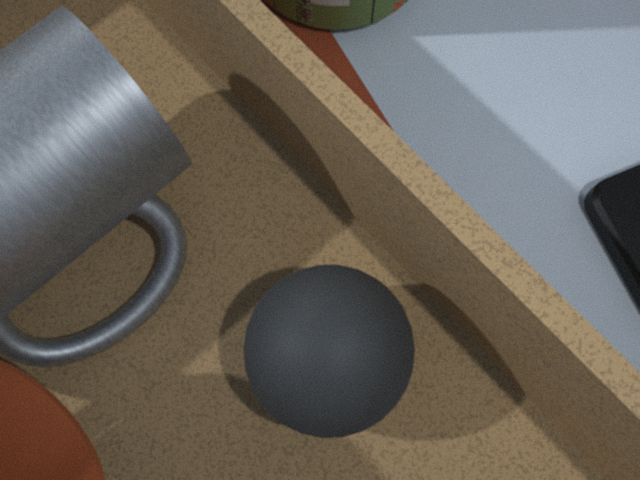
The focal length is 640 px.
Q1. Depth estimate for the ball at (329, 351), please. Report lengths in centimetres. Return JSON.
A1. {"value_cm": 18.6}

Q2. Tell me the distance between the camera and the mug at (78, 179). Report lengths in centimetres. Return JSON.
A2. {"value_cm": 19.0}

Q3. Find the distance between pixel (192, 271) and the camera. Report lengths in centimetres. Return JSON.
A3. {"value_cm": 25.0}

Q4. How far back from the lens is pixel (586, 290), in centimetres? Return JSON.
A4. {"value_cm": 25.1}

